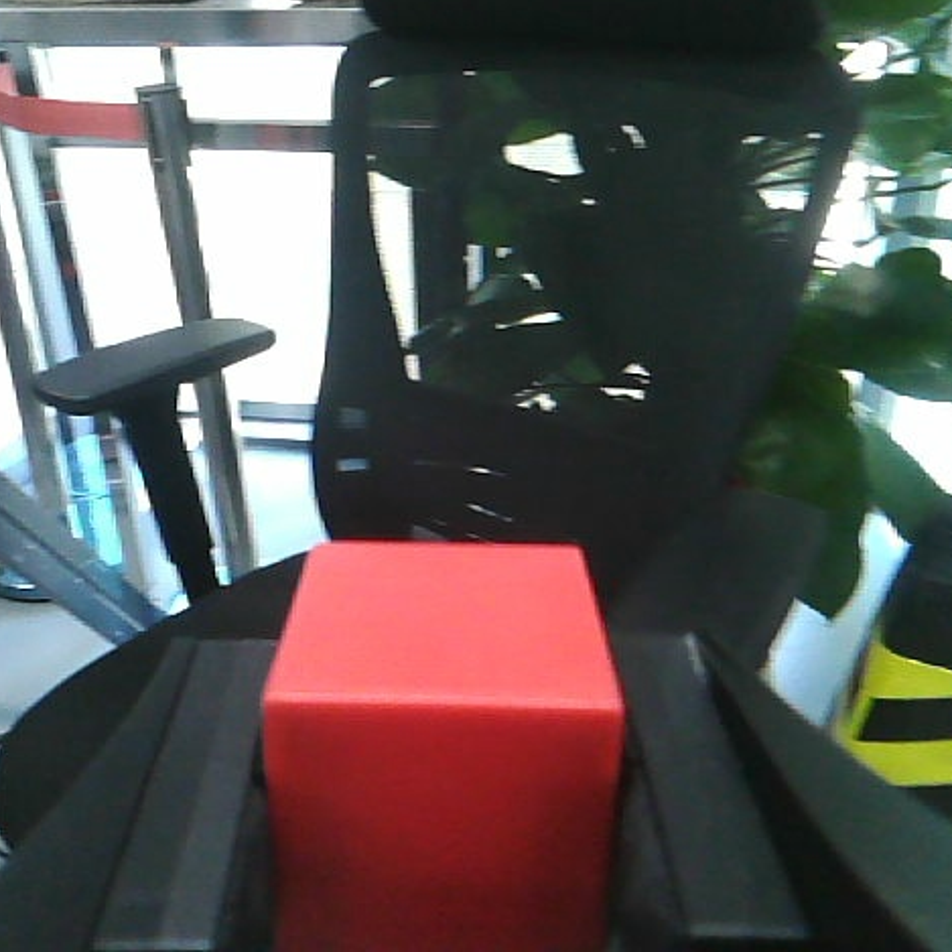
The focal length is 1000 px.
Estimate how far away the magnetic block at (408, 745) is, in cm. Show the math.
Real size ~ 3.0 cm
Endpoints: (262, 745), (624, 745)
Apparent size = 624 - 262 = 362 px
Depth = focal length * real size / apparent size = 1000 * 3.0 / 362 = 8.3 cm
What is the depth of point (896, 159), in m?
1.06
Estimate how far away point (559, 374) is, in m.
0.88
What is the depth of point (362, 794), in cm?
8.4
